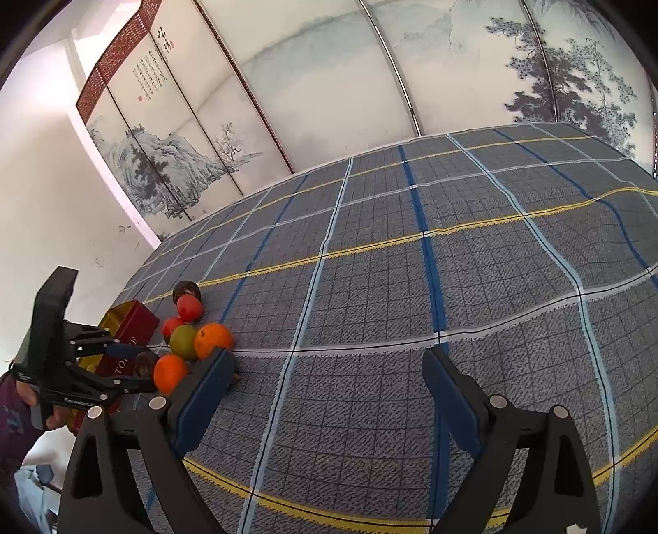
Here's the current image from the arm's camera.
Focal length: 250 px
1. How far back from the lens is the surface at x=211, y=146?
109 cm.
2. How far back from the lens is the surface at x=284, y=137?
82 cm.
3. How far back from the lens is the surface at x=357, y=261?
23 cm.
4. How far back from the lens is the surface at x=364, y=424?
12 cm.
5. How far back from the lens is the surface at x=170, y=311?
33 cm.
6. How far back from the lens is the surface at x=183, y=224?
152 cm.
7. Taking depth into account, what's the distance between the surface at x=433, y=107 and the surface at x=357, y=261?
71 cm.
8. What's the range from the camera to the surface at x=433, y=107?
61 cm.
